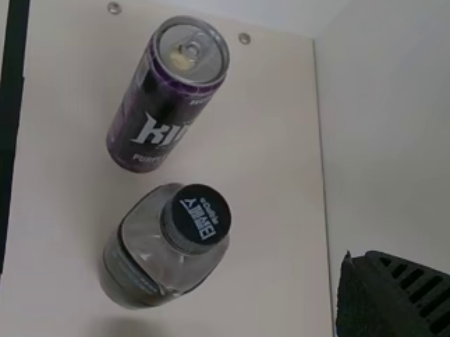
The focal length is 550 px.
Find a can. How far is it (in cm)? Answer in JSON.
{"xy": [184, 61], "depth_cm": 36.6}
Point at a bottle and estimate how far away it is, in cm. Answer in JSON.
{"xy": [169, 243], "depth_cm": 33.0}
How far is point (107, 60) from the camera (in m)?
0.517
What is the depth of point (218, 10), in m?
0.569
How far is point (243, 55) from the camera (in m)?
0.573
